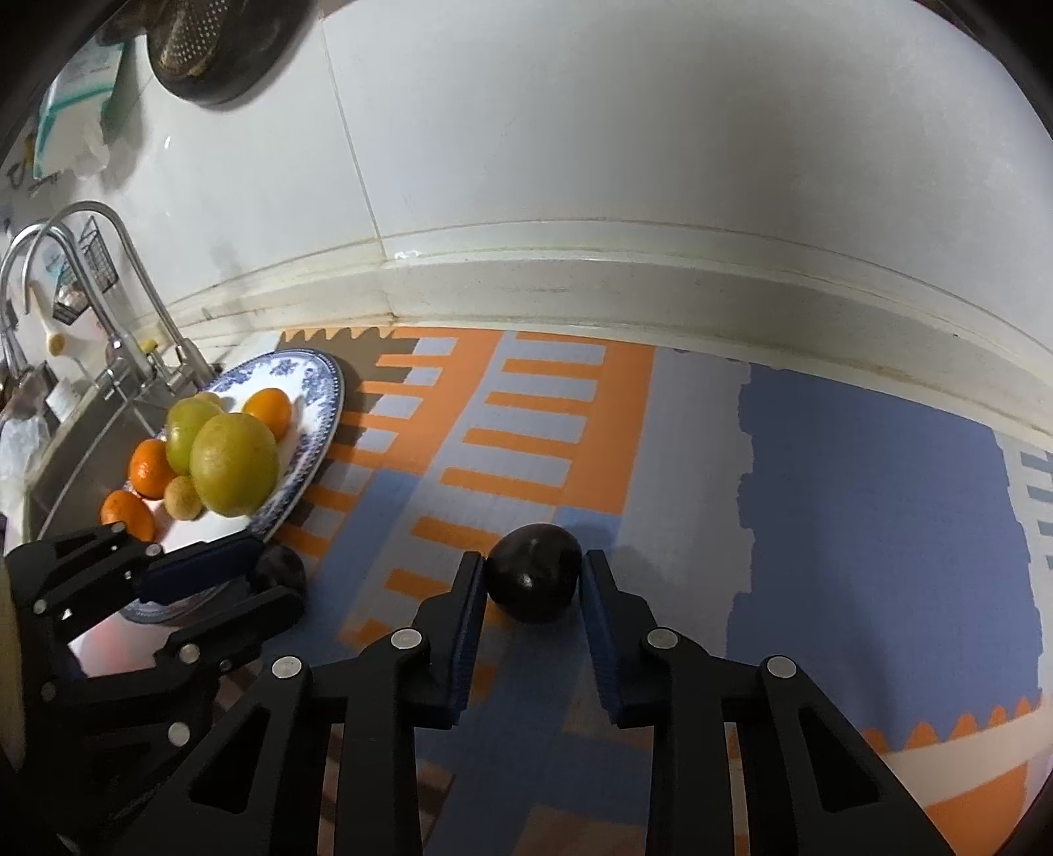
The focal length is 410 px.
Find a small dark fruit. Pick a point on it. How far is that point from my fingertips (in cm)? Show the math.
Where the fingertips would meet: pixel (536, 565), depth ≈ 12.9 cm
Small dark fruit: pixel (532, 569), depth ≈ 10.7 cm
Ahead = object depth - fingertip depth = 10.7 - 12.9 = -2.2 cm
Right of the fingertips ≈ -0.1 cm
Down from the fingertips ≈ -0.5 cm
Total distance = sqrt(ahead^2 + right^2 + down^2) = sqrt((-2.2)^2 + (-0.1)^2 + (-0.5)^2) = 2.3 cm
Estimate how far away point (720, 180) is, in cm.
15.7
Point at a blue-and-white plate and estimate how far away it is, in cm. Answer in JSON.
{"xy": [308, 376], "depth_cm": 22.8}
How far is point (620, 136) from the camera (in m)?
0.16
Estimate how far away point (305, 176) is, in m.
0.21
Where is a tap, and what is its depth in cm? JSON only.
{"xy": [195, 367], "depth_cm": 28.8}
